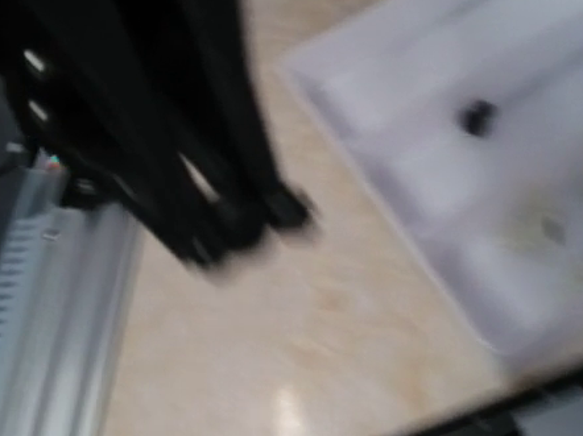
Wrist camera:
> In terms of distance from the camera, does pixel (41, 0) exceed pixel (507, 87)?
Nope.
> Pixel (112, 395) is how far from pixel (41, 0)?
29.0 centimetres.
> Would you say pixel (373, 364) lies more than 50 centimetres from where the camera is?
Nope.
